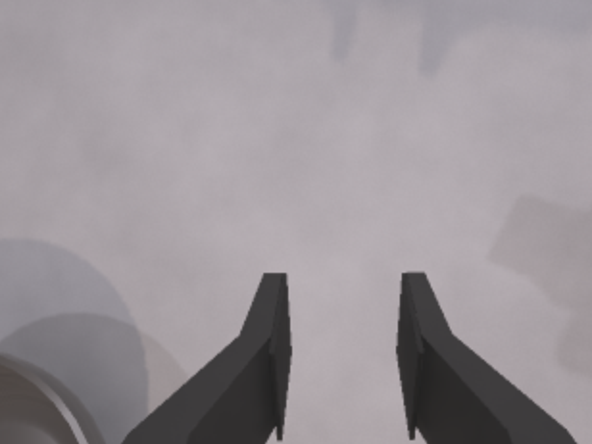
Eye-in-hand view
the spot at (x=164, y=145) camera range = 23.3 centimeters.
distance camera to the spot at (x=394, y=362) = 19.6 centimeters.
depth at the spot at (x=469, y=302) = 19.1 centimeters.
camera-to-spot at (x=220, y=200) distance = 22.3 centimeters.
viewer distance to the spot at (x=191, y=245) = 22.4 centimeters.
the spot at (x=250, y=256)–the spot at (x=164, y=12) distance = 11.9 centimeters.
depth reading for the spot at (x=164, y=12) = 24.1 centimeters.
